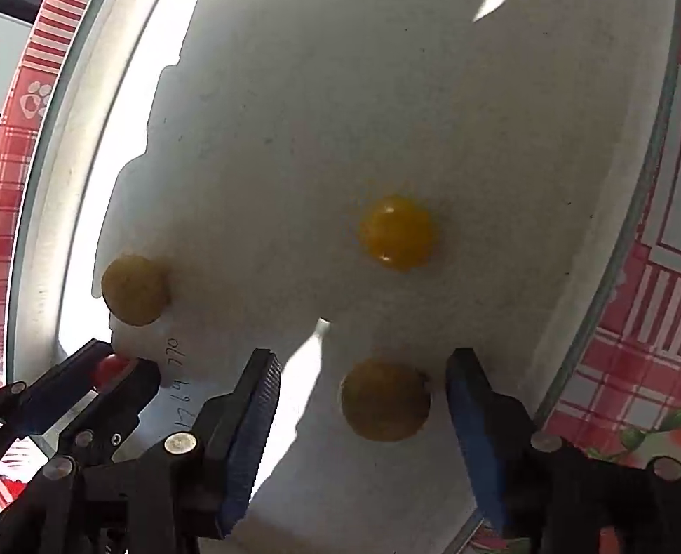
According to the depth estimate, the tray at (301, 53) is 0.137 metres from the camera.
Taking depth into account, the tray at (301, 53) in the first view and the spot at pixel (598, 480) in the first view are 0.153 metres apart.
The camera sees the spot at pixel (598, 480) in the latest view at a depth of 0.067 metres.
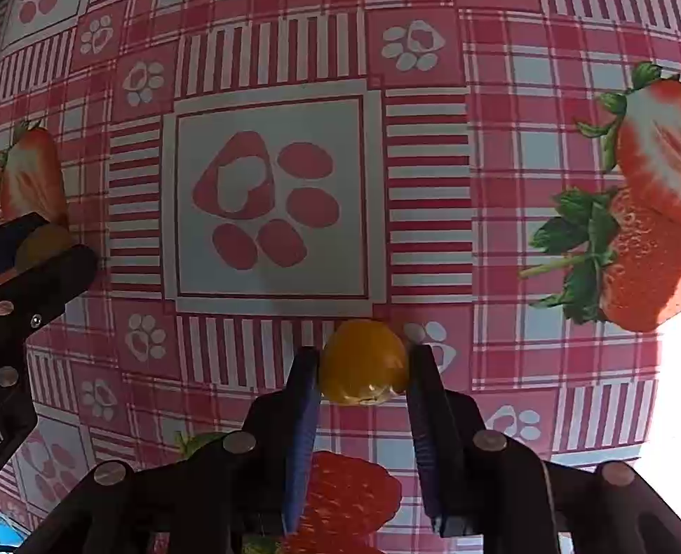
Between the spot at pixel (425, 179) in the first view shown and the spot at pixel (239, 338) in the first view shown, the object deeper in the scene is the spot at pixel (239, 338) in the first view shown.
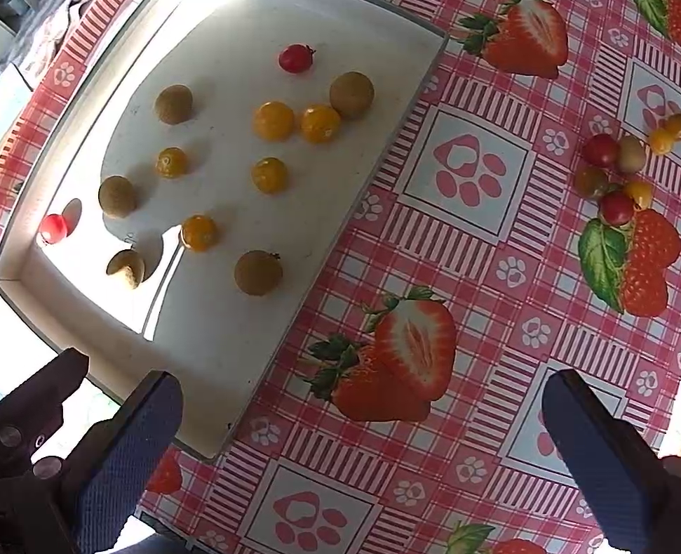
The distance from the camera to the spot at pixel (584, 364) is 0.240 metres.
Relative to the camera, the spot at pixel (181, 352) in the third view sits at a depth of 0.254 metres.
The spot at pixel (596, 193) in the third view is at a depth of 0.231 metres.
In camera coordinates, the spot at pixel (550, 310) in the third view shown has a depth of 0.244 metres.
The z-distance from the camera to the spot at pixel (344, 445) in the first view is 0.144 metres.
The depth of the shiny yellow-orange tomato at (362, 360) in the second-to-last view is 0.108 metres.
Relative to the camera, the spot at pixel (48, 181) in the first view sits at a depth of 0.157 metres.
